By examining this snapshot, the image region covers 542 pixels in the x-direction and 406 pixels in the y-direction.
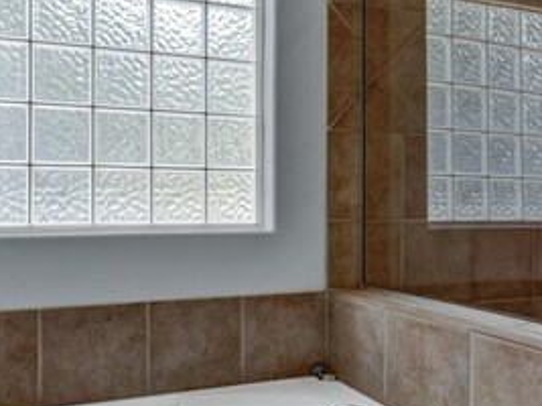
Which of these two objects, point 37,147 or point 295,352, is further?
point 295,352

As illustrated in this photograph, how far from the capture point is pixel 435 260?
197 cm

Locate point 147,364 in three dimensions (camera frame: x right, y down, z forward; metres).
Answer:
(-0.39, 0.50, 1.80)

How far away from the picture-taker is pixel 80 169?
69.7 inches

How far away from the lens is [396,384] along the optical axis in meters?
1.74

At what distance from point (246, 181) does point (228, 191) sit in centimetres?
8

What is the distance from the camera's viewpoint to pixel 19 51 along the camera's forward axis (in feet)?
5.56

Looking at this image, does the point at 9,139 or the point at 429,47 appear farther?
the point at 429,47

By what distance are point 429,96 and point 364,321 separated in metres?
0.77

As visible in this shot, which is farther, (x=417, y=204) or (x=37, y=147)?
(x=417, y=204)

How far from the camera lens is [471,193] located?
1.95m

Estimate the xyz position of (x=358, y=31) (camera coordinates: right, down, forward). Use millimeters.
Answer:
(305, -617, 2151)

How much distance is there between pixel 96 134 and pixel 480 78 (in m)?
1.21

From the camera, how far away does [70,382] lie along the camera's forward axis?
1.69 m

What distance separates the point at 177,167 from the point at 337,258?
653 millimetres

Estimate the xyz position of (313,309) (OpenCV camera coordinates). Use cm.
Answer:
(14, 37, 206)

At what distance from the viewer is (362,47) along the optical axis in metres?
2.16

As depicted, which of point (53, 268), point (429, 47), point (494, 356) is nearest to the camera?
point (494, 356)

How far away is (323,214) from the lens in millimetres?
2090

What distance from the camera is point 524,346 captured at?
1.35 metres

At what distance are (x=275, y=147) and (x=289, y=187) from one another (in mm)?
148

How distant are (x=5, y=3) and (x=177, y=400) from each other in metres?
1.29

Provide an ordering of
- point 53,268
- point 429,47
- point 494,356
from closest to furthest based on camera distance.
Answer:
point 494,356 < point 53,268 < point 429,47
